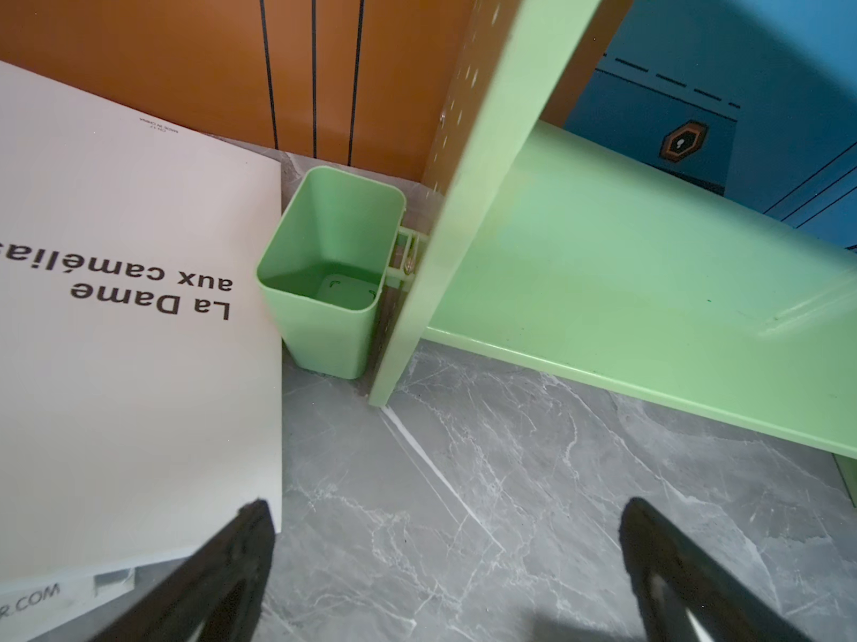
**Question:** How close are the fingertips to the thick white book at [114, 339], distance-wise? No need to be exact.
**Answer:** about 193 millimeters

